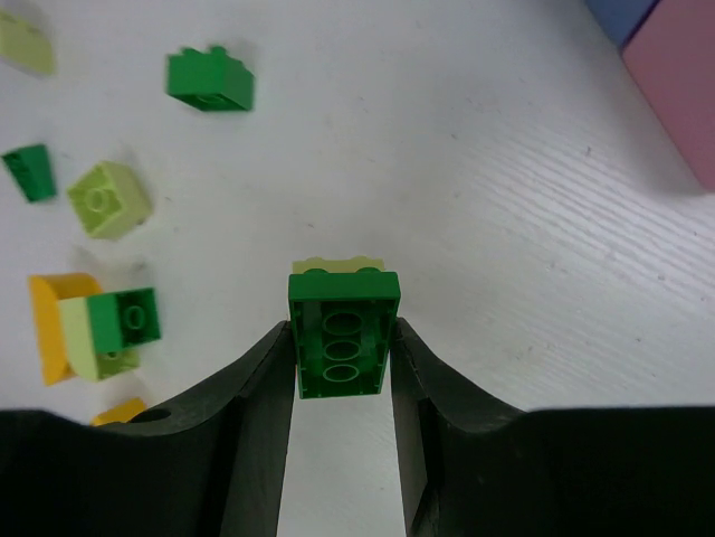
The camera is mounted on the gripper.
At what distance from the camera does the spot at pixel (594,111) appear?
Roughly 19.4 centimeters from the viewpoint.
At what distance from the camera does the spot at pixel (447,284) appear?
Roughly 21.5 centimeters from the viewpoint.
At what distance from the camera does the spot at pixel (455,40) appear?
Roughly 20.8 centimeters from the viewpoint.
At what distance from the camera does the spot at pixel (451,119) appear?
Roughly 21.0 centimeters from the viewpoint.
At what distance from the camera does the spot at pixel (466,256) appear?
Roughly 21.2 centimeters from the viewpoint.
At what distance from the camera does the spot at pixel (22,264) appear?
Roughly 28.8 centimeters from the viewpoint.
